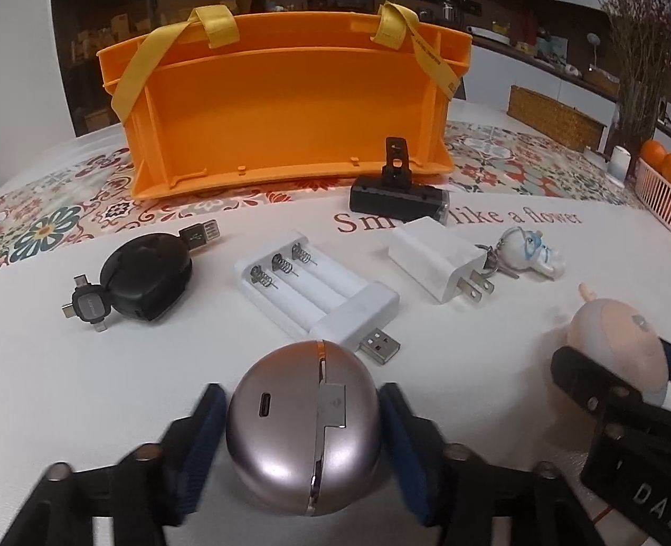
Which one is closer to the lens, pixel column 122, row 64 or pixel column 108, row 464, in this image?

Pixel column 108, row 464.

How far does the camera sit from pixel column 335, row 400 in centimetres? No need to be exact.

9 centimetres.

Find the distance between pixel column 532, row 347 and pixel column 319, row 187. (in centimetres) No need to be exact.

20 centimetres.

